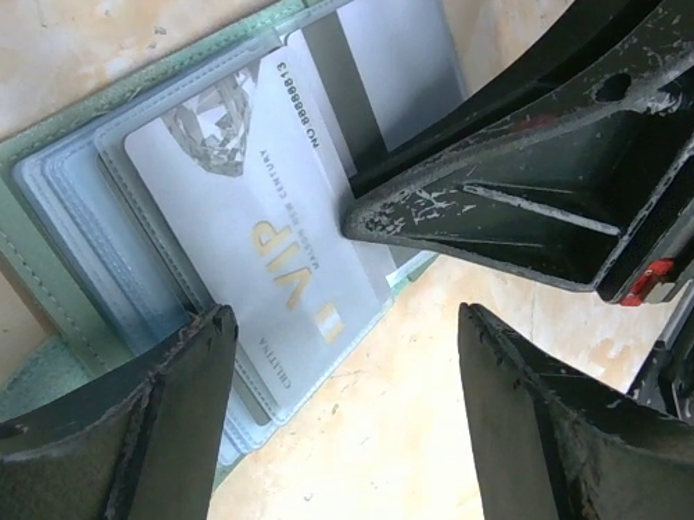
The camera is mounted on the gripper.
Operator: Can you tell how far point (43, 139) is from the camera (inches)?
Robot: 5.2 in
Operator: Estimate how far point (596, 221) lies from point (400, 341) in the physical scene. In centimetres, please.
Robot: 8.1 cm
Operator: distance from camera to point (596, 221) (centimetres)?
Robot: 17.3 cm
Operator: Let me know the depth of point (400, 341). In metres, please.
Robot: 0.219 m
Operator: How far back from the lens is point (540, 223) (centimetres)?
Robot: 18.5 cm
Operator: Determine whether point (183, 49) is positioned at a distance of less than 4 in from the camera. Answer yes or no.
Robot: No
